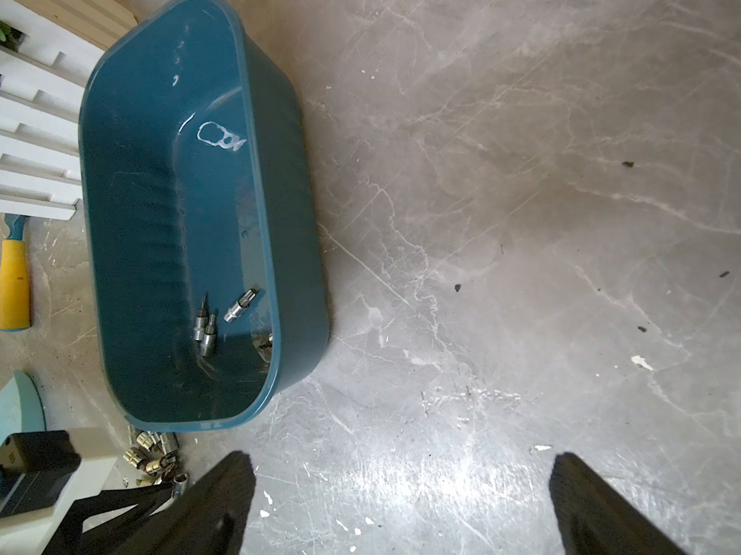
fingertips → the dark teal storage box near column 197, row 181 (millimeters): 288
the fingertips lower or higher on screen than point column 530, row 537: higher
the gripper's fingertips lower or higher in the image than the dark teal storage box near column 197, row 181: lower
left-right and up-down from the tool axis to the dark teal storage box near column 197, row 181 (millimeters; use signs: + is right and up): (-175, 39)
